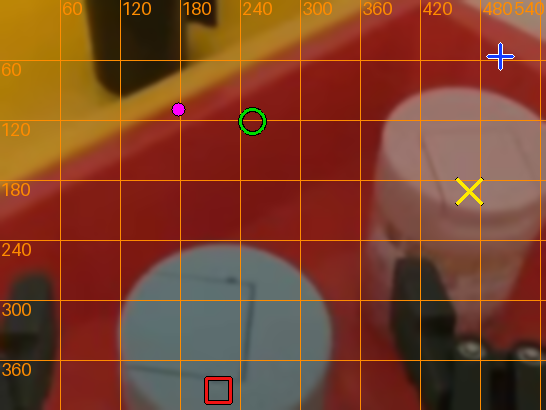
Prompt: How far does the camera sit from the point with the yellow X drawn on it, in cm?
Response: Roughly 21.7 cm.

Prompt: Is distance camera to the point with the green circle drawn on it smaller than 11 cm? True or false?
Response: False.

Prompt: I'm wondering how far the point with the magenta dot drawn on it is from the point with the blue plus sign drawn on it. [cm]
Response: My estimate is 11.2 cm.

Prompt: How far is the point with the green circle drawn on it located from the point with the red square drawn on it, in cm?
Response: ~11.6 cm

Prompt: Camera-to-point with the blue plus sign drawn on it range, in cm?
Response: Maybe 28.0 cm.

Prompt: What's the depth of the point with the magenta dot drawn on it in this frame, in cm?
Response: 25.4 cm or so.

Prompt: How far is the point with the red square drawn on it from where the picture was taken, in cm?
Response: 17.6 cm.

